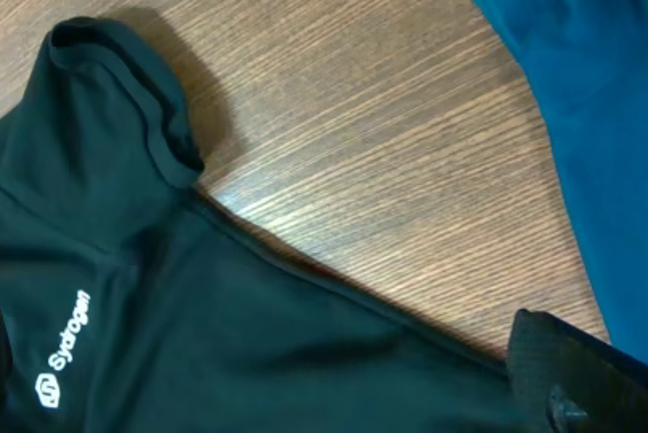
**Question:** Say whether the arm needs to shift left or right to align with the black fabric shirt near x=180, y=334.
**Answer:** left

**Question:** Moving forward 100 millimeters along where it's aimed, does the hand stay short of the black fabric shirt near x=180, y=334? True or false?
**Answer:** true

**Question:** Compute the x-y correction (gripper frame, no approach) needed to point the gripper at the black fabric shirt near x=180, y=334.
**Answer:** left 54 millimeters; down 162 millimeters

